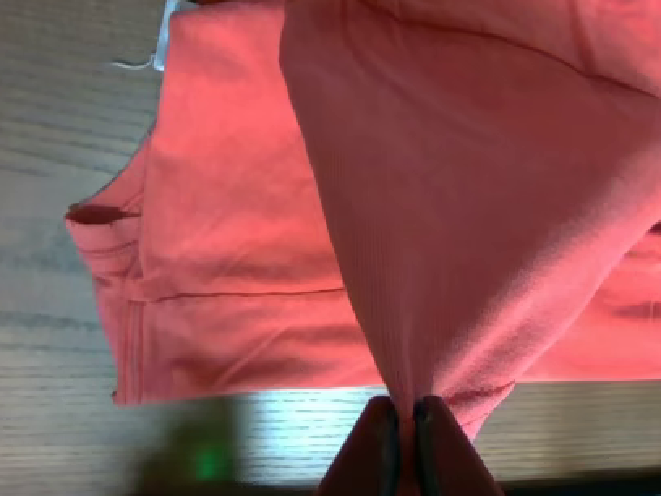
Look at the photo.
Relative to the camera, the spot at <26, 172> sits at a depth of 10 inches.
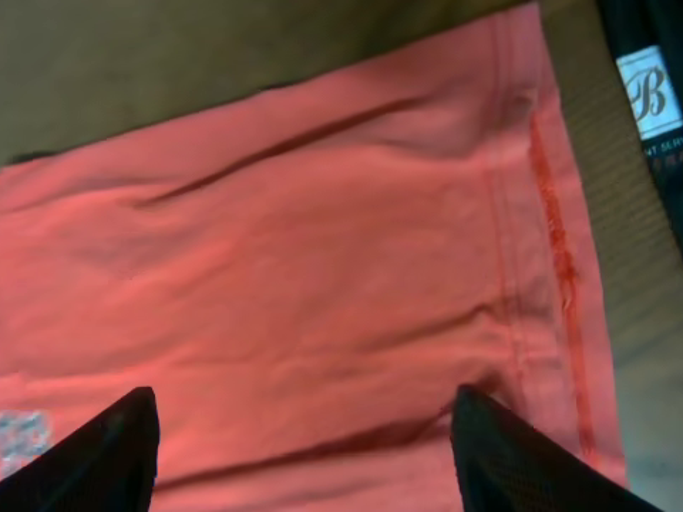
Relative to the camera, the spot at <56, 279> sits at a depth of 11 inches.
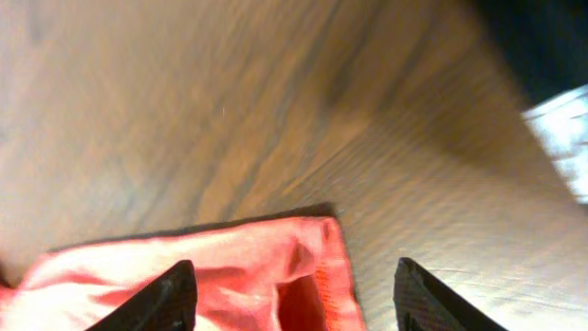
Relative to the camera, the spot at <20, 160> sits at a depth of 13 inches.
